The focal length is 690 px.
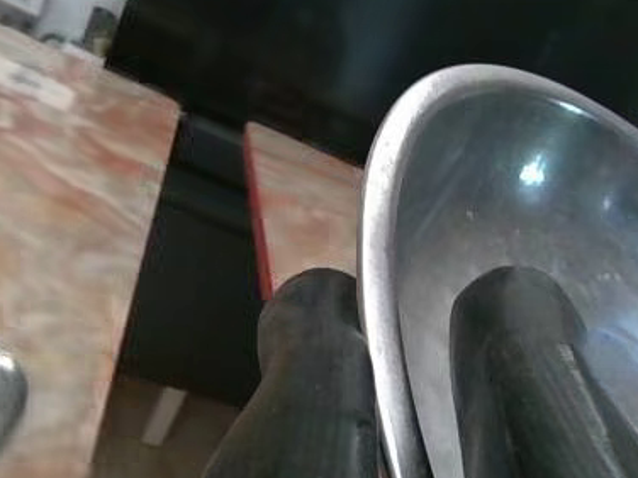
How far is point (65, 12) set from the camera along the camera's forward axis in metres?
1.314

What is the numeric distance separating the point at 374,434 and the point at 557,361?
2.2 centimetres

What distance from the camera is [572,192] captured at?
0.191m

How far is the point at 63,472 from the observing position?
29.4 cm

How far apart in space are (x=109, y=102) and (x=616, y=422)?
783mm

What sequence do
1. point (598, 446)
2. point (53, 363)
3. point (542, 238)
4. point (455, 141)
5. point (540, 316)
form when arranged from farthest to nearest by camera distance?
point (53, 363) → point (542, 238) → point (455, 141) → point (540, 316) → point (598, 446)

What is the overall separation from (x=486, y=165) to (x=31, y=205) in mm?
400

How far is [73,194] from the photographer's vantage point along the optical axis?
1.762 feet

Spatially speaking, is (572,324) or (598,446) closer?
(598,446)

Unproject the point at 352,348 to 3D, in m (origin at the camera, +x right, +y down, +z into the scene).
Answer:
(0.004, 0.012, 0.078)

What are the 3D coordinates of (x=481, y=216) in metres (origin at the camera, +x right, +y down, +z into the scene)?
(0.040, -0.006, 0.169)

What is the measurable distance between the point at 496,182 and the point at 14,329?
0.931 ft

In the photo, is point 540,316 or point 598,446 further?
point 540,316

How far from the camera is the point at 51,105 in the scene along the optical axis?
0.697 m

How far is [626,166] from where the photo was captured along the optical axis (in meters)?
0.194

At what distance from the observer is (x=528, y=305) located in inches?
3.34

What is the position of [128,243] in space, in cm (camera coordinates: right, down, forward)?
(-13.6, 0.4, 50.5)

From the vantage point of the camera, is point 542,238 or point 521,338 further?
point 542,238

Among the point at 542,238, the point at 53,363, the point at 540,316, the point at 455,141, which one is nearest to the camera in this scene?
the point at 540,316

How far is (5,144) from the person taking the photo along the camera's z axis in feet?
1.857

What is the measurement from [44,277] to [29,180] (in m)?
0.134

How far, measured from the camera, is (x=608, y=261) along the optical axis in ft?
0.636
